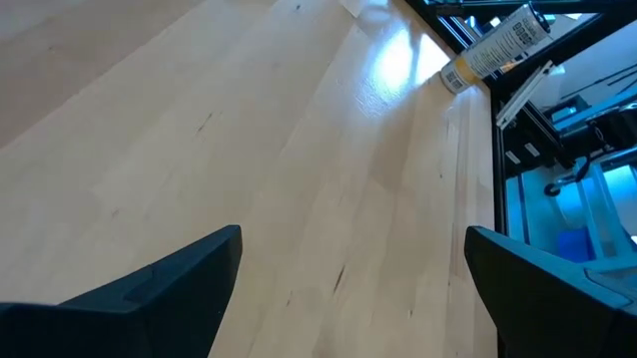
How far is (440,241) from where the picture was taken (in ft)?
1.244

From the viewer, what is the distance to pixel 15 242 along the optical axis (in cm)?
17.3

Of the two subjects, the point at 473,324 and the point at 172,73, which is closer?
the point at 172,73

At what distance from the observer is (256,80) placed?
0.316 meters

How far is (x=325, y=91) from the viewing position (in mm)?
368

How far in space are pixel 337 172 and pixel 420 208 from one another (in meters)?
0.122

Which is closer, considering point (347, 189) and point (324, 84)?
point (347, 189)

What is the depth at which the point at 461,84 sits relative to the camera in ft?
1.796

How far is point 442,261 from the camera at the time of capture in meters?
0.367

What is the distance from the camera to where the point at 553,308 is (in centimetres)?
7.0

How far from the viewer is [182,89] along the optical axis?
266 millimetres

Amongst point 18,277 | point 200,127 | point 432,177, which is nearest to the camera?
point 18,277

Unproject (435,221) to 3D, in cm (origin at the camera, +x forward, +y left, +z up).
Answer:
(38.9, -14.1, -5.1)

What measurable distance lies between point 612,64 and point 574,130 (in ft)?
10.001

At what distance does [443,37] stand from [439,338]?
1.835 feet

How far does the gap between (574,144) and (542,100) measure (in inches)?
111.84

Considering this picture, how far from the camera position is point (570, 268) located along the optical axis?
71 mm

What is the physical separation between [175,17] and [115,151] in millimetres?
146

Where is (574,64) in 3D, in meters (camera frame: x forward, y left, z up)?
(2.922, -2.352, 1.049)

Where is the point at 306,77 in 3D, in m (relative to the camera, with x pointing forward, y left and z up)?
(0.359, 0.012, 0.112)

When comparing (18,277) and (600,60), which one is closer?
(18,277)

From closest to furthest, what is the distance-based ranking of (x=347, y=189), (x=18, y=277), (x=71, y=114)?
(x=18, y=277) < (x=71, y=114) < (x=347, y=189)

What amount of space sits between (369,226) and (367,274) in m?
0.048
